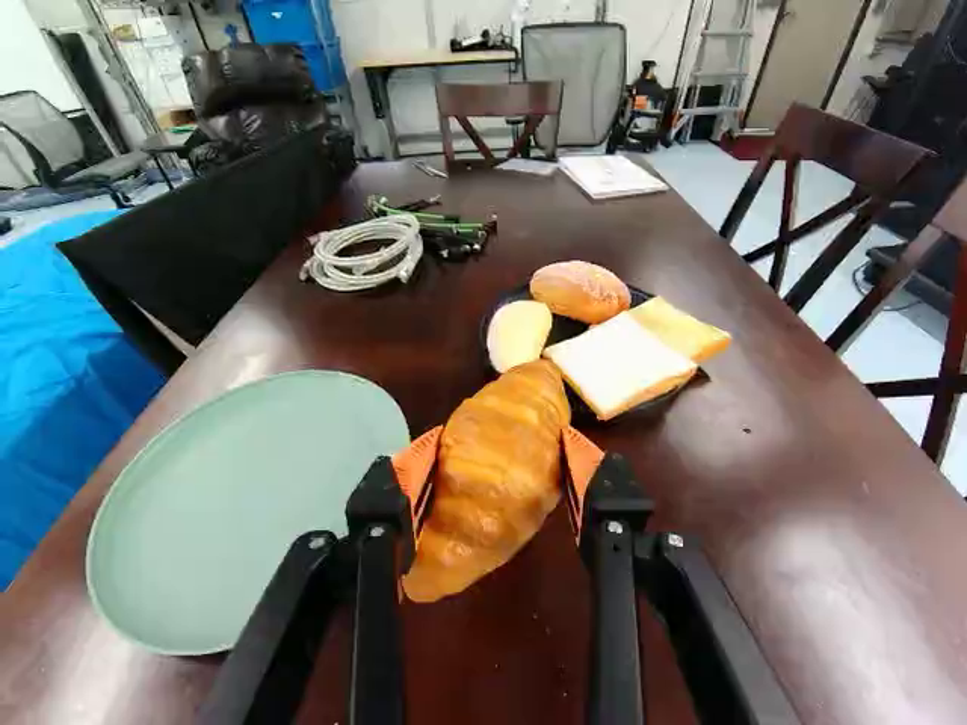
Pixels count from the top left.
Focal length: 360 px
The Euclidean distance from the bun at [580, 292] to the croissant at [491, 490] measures 326 millimeters.
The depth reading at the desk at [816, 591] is 252 millimeters.
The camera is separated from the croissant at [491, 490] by 151 millimeters.
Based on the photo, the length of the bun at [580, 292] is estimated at 127 millimeters.
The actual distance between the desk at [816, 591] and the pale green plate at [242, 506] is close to 449 millimeters.
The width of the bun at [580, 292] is 71 millimeters.
